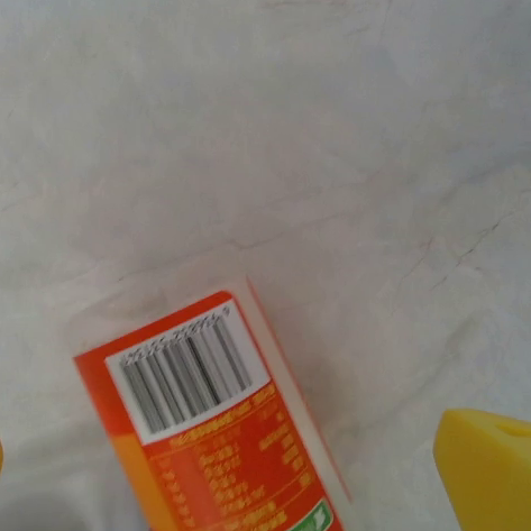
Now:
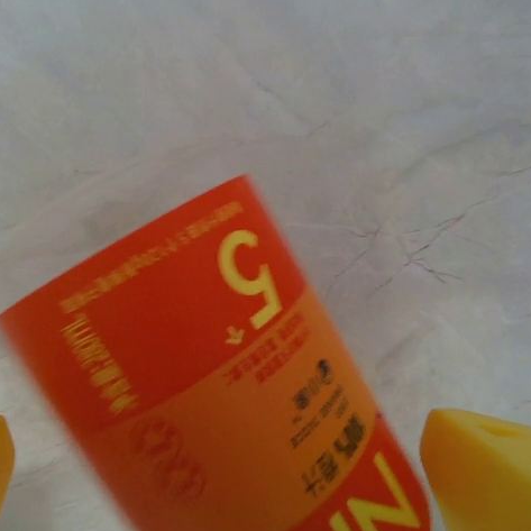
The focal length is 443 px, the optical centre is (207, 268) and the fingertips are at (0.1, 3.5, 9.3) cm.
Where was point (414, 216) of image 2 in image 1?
[458, 228]
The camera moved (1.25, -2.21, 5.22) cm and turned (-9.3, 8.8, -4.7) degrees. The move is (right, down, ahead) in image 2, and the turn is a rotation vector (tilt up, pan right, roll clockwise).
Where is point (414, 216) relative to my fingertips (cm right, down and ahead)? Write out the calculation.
Match in image 1: (458, 228)
Lens distortion: small
With the camera's turn undone = (458, 228) rotated by (9.3, -8.8, 4.7) degrees = (384, 177)
Parallax in y = 177 - 216 = -39 px
Pixels from centre = 177 - 268 = -91 px
Depth = (focal length * move down - pixels from centre * move ahead) / parallax = (443 * (-2.21) - (-91) * 5.22) / (-39) = (-979.03 - (-475.02)) / (-39) = -504.01 / (-39) = 12.9 cm
Right of the camera = (x - centre x) * depth / focal length = (414 - 207) * 12.9 / 443 = 6.0 cm
Down from the camera = (y - centre y) * depth / focal length = (216 - 268) * 12.9 / 443 = -1.5 cm
Offset = (right, down, depth) - fingertips = (6.0, -1.5, 12.9) - (0.1, 3.5, 9.3) = (5.9, -5.0, 3.6) cm
If I closed now, would that point be between the fingertips? no
